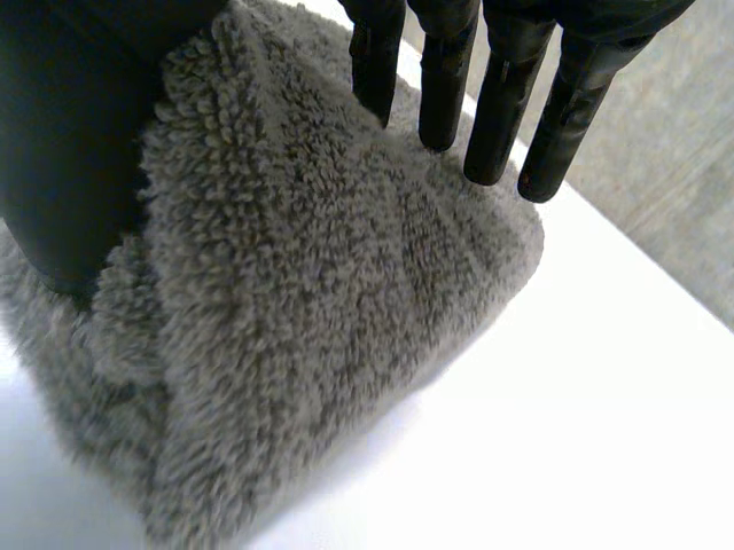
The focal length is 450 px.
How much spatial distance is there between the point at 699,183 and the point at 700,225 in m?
0.05

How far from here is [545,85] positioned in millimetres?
658

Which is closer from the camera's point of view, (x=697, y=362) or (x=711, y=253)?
(x=697, y=362)

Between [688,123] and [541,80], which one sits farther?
[541,80]

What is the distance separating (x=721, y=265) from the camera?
52.3 centimetres

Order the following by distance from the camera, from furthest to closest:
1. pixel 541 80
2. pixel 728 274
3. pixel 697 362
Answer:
pixel 541 80, pixel 728 274, pixel 697 362

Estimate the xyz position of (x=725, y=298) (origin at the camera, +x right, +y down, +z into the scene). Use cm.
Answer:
(42.3, 3.2, 52.2)

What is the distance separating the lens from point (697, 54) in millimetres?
532

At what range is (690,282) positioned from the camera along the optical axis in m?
0.55

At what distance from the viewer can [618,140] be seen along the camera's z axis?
1.950 ft

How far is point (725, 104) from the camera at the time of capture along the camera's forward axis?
0.52 meters

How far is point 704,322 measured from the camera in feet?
1.50

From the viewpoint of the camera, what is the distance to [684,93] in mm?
542

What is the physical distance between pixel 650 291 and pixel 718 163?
0.23 m

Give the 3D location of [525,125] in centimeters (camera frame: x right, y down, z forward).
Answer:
(24.5, -22.0, 67.8)

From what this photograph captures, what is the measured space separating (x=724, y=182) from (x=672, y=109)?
109 millimetres

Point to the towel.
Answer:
[322,322]

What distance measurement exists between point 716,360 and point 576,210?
209 mm
